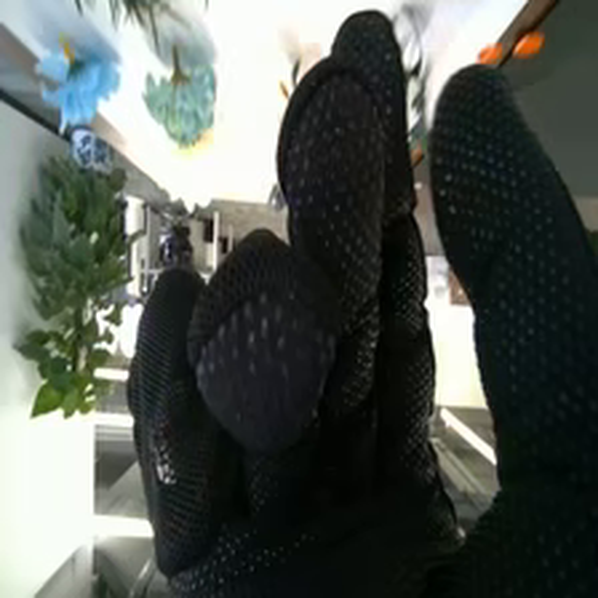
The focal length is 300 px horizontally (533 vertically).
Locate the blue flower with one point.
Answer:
[81, 92]

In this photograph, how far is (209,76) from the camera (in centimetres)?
21.8
